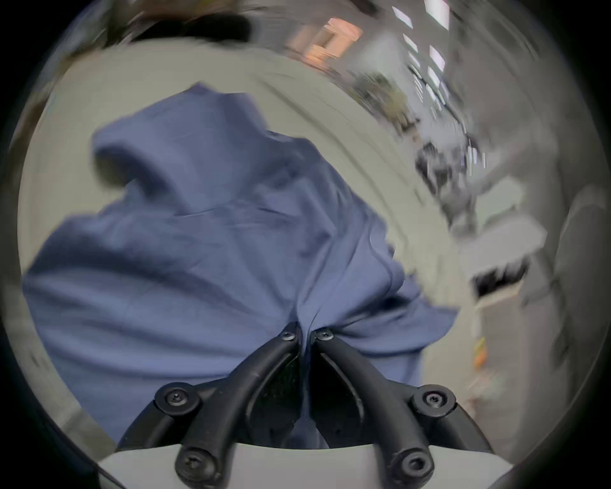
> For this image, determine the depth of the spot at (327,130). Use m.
0.301 m.
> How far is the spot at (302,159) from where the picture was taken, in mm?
172 mm.
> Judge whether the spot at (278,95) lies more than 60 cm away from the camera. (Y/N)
N.
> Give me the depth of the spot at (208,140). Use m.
0.129 m.
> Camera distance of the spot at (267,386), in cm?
5.6 cm.
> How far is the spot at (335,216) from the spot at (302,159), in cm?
7.1 cm.
